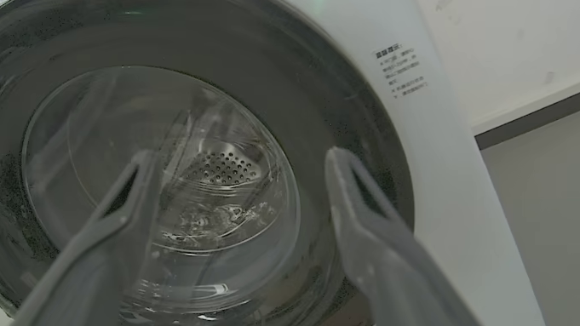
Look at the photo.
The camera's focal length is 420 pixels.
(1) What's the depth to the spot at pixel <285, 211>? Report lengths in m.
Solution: 0.444 meters
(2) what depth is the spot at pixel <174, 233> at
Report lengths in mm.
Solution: 510 millimeters
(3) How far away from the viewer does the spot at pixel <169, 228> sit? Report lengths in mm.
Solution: 504 millimeters
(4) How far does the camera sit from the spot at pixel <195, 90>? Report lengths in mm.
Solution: 397 millimeters
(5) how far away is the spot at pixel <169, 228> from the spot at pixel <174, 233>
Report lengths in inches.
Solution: 0.4 inches
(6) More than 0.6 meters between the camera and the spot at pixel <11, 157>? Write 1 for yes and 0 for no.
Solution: 0
